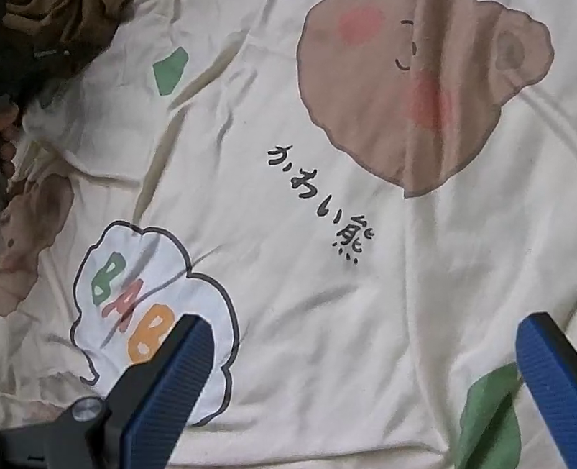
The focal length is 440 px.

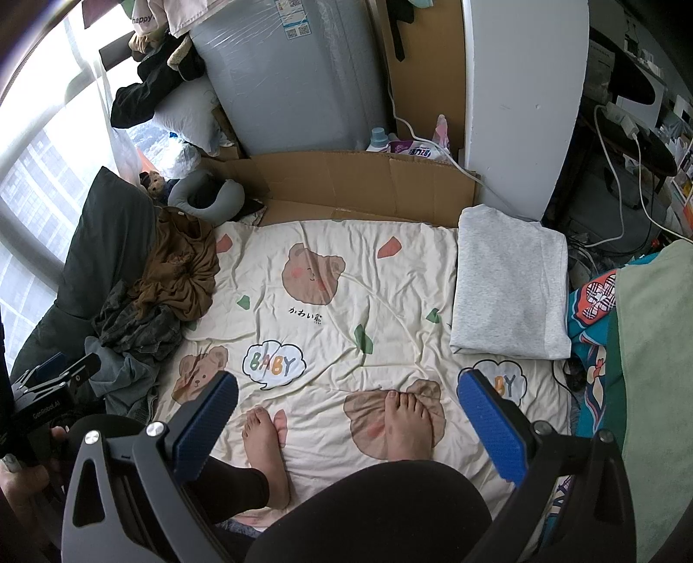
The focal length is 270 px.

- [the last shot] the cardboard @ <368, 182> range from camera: 29 inches
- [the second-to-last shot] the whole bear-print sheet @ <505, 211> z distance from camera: 9 inches
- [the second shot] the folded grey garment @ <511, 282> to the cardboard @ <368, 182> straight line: 19 inches
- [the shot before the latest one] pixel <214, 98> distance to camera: 14 inches
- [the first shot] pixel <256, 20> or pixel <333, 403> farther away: pixel <256, 20>
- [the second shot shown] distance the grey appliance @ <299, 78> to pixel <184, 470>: 31 inches
